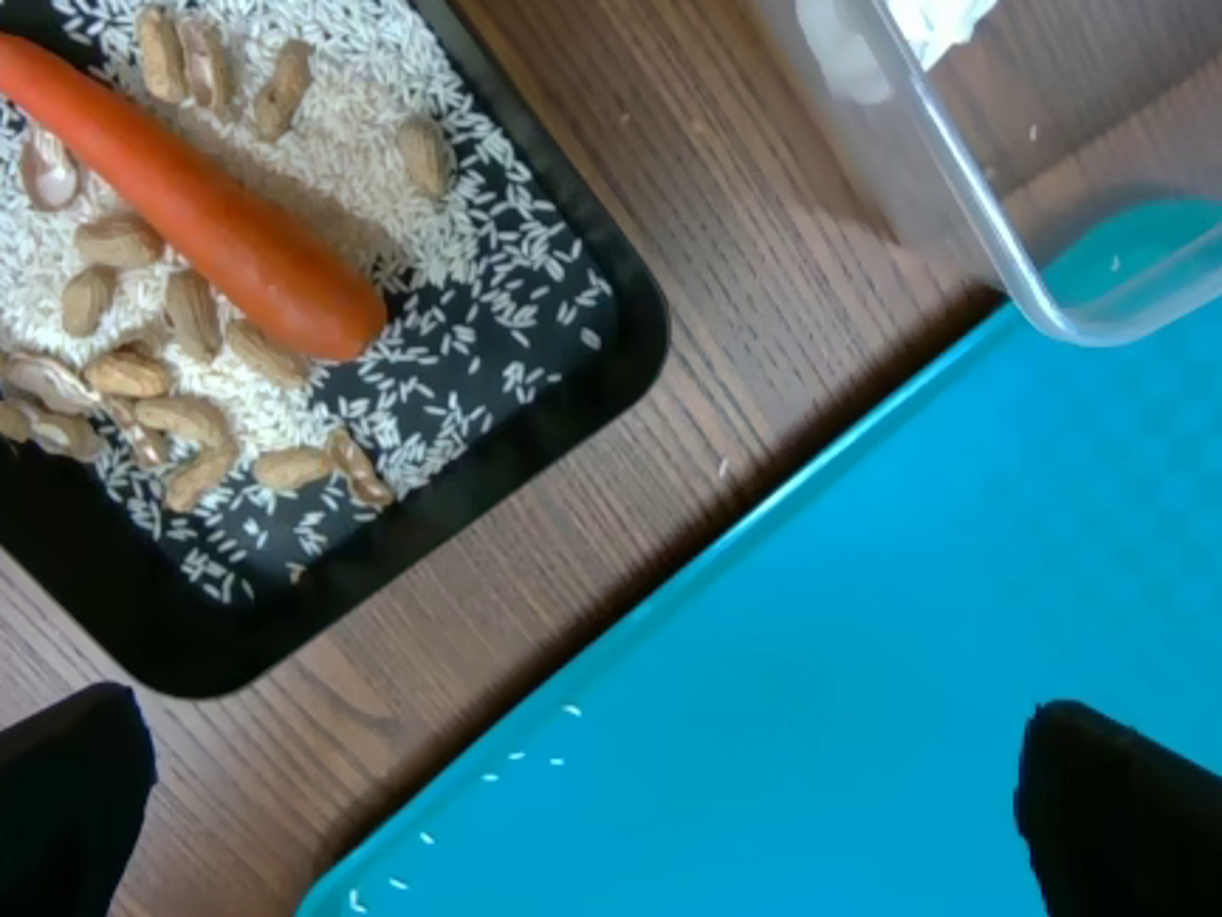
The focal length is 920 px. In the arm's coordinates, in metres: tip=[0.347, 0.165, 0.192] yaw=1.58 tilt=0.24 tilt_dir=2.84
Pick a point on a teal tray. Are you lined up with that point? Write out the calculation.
Teal tray: pixel (1039, 582)
Where the gripper would land: (537, 377)
Error right in the image ≈ 0.171 m
Error up in the image ≈ -0.072 m
Image right, in the arm's axes = (cos(yaw), sin(yaw)) = (cos(1.58), sin(1.58)) = (-0.009, 1.000)
Image up, in the arm's axes = (-sin(yaw), cos(yaw)) = (-1.000, -0.009)
Move = error right * image right + error up * image up = 0.171 * (-0.009, 1.000) + (-0.072) * (-1.000, -0.009) = (0.070, 0.172) m
Goal = tip + move = (0.347, 0.165) + (0.070, 0.172) = (0.417, 0.337) m
Length of the move = sqrt(0.070^2 + 0.172^2) = 0.186 m
Lined up (within 0.02 m)? 0.186 >= 0.02, so no
